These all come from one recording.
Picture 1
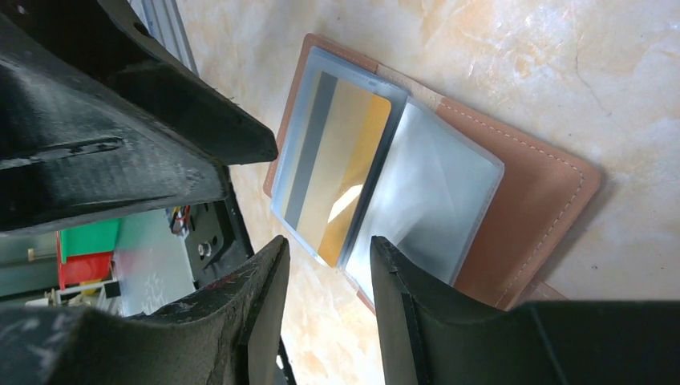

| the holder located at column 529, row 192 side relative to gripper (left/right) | right |
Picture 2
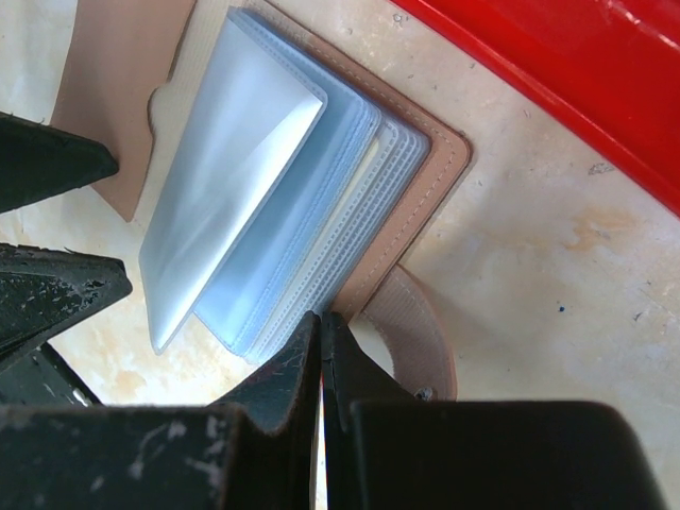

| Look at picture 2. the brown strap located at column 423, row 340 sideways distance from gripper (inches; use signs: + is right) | 1.2 |
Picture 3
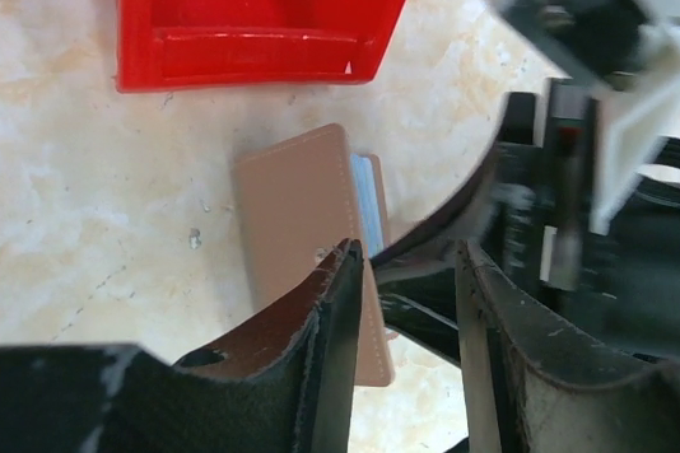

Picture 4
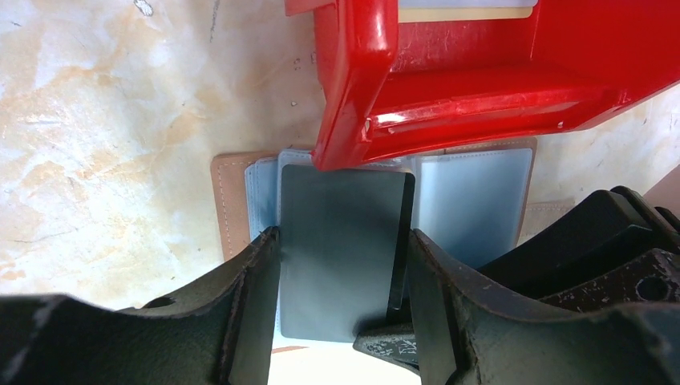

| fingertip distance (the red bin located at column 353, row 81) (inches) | 3.7 |
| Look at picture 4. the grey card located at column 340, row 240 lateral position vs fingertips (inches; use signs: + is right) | -0.1 |
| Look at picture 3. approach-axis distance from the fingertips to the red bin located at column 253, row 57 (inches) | 4.4 |
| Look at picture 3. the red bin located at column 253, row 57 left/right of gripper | left |
